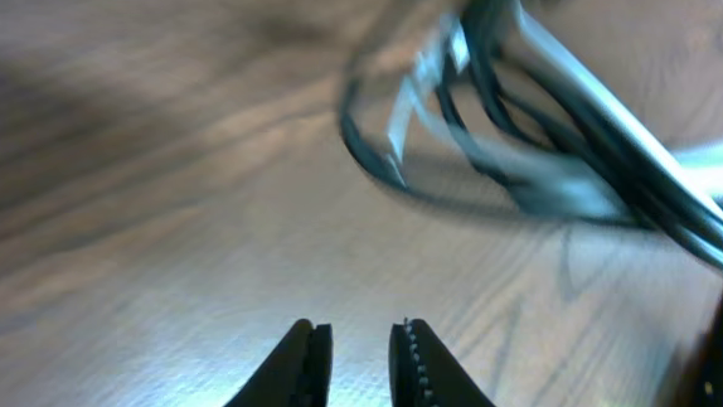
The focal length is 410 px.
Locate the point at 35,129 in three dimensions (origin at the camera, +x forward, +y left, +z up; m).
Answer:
(0.179, 0.144, 0.033)

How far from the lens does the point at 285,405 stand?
0.063 m

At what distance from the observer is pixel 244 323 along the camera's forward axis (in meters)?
0.206

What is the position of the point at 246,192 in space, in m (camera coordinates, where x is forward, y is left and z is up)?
(0.218, 0.061, 0.006)

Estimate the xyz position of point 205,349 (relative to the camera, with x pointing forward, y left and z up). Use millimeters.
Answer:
(196, 74, -70)

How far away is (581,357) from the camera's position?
316mm

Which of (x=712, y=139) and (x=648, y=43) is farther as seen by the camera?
(x=712, y=139)

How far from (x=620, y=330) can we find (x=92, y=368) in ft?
1.236

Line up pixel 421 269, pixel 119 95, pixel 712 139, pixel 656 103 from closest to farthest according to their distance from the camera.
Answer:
pixel 119 95 → pixel 421 269 → pixel 656 103 → pixel 712 139

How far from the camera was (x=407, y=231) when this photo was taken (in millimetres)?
261

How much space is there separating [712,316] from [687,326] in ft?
0.175

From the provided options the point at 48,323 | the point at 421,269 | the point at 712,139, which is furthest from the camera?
the point at 712,139

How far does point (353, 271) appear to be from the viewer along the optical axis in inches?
9.39

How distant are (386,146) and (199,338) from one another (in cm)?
15.4

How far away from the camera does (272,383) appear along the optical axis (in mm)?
65

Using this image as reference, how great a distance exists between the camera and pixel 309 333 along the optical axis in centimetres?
8.5

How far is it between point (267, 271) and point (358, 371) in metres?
0.076

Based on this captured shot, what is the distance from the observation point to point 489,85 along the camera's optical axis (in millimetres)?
318

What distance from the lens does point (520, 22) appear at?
0.353 metres

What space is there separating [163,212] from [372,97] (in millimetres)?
144

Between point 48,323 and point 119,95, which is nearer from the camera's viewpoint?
point 48,323

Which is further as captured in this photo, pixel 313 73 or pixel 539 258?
pixel 539 258

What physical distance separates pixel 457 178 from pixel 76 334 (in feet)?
0.765
